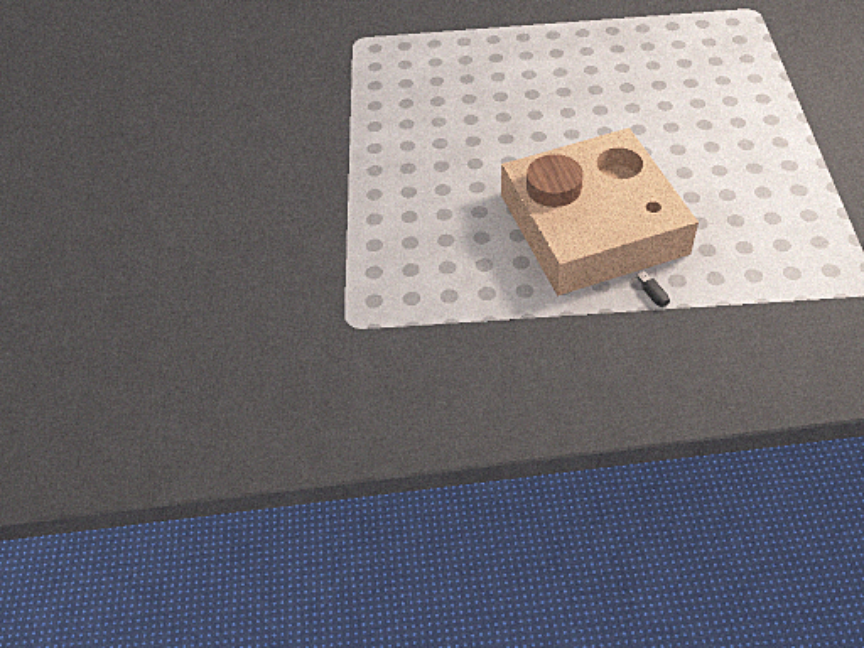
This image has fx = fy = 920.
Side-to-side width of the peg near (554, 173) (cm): 5.3
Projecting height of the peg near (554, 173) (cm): 1.9
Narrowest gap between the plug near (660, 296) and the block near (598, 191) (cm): 0.9
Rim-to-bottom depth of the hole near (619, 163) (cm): 2.4
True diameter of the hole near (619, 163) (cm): 4.5
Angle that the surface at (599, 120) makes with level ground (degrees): 0
